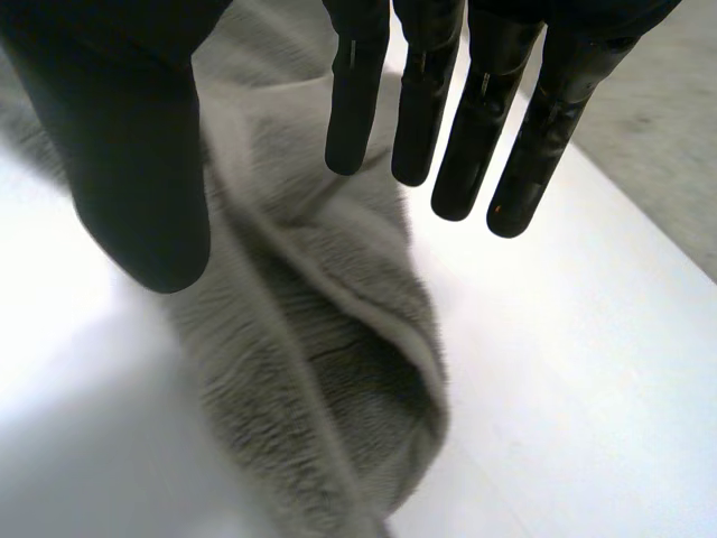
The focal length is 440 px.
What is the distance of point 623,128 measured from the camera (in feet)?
1.94

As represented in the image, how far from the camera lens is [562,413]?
369mm

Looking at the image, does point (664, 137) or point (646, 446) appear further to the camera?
point (664, 137)

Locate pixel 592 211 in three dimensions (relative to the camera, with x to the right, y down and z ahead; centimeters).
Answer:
(28.7, -6.5, 53.0)

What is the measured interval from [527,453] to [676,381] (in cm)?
21.7

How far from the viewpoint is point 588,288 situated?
0.45 meters

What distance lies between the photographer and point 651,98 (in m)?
0.56

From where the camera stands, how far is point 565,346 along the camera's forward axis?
1.327ft

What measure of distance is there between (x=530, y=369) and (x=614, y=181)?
37.8 centimetres

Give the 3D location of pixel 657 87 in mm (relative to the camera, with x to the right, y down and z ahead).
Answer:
(383, -225, 554)

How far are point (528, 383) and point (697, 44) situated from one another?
470 mm

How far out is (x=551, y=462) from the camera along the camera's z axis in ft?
1.12

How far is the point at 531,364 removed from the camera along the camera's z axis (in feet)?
1.25

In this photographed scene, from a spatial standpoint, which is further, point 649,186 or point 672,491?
point 649,186

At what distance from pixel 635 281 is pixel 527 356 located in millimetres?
214

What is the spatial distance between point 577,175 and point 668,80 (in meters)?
0.15

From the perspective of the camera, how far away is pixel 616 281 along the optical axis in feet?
1.58

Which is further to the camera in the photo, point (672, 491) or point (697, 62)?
point (697, 62)

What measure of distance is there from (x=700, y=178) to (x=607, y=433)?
0.38 meters

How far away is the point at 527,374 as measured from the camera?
37.3cm

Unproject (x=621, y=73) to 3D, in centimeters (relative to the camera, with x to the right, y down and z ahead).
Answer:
(34.9, -25.1, 57.2)
